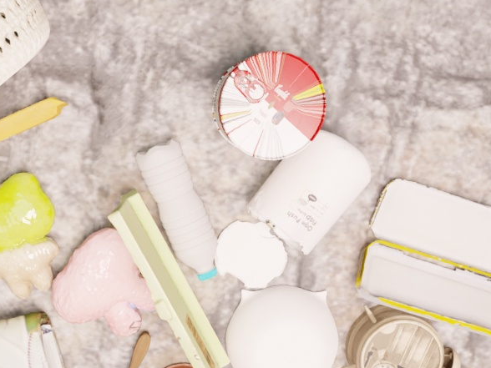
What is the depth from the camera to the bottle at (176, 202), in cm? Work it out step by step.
Opposite edges: (155, 145), (210, 278)
Physical span parallel to the image plane ≈ 13.7 cm
Apparent span = √((210 - 155)² + (278 - 145)²) = 144 px
Focal length ≈ 770 px
Depth = focal length × physical span / apparent span = 770 × 13.7 / 144 = 73.3 cm
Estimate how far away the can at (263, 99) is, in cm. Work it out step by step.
Opposite edges: (214, 106), (326, 106)
Physical span parallel to the image plane ≈ 9.8 cm
Apparent span = 326 - 214 = 112 px
Depth = focal length × physical span / apparent span = 770 × 9.8 / 112 = 67.4 cm
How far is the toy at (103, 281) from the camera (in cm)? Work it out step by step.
Opposite edges: (113, 228), (113, 332)
Physical span parallel to the image plane ≈ 10.2 cm
Apparent span = 332 - 228 = 104 px
Depth = focal length × physical span / apparent span = 770 × 10.2 / 104 = 75.5 cm
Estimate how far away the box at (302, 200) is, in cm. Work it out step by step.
Opposite edges: (350, 143), (235, 277)
Physical span parallel to the image plane ≈ 16.6 cm
Apparent span = √((350 - 235)² + (277 - 143)²) = 177 px
Depth = focal length × physical span / apparent span = 770 × 16.6 / 177 = 72.2 cm
